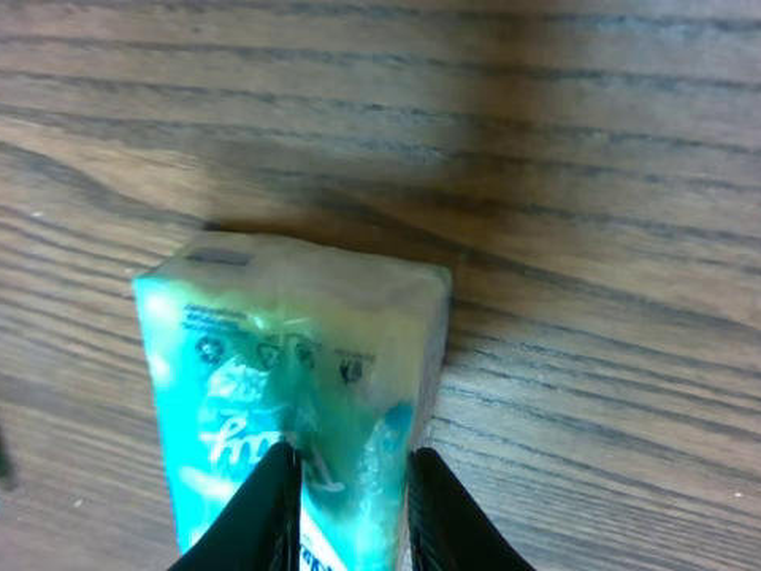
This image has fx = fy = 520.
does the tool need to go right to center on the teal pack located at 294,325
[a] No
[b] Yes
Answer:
a
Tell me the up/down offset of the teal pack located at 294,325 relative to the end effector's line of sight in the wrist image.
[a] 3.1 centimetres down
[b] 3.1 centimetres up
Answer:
b
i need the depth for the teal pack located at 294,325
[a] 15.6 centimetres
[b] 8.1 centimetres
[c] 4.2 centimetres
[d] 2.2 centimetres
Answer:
b
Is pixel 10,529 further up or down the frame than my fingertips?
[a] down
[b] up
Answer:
a
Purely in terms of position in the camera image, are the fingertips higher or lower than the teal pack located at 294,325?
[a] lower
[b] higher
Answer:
a
